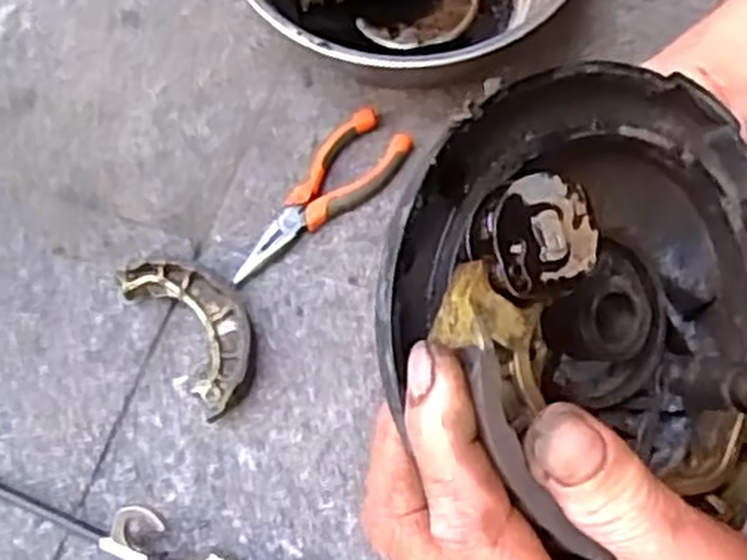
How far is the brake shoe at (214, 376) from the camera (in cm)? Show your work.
Edge pixels: (132, 264), (231, 410)
Physical size across the view ~ 11.3 cm
Apparent size = sqrt((231 - 132)**2 + (410 - 264)**2) = 176 px
Focal length ~ 860 px
Distance = focal length * physical size / apparent size = 860 * 11.3 / 176 = 55.2 cm
